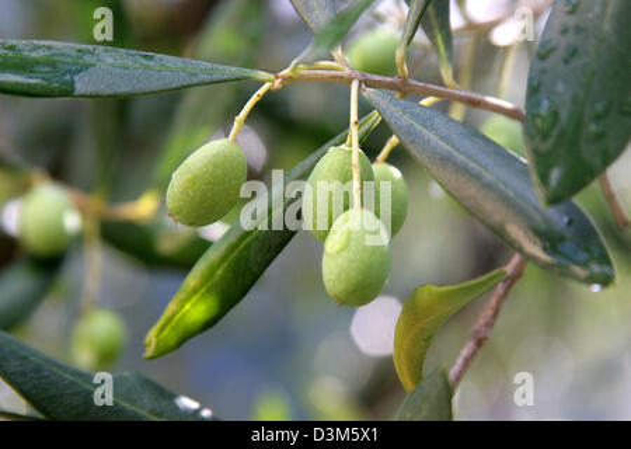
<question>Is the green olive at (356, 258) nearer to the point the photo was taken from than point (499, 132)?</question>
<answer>Yes.</answer>
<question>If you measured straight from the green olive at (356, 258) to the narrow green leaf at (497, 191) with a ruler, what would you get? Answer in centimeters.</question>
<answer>~3.2 cm.</answer>
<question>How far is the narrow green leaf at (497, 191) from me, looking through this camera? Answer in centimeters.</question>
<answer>~24.6 cm.</answer>
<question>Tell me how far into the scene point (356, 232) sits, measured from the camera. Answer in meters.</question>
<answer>~0.239 m.</answer>
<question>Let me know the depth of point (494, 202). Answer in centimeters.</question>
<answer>~24.6 cm.</answer>
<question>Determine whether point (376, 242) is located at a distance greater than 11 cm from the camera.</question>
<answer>Yes.</answer>
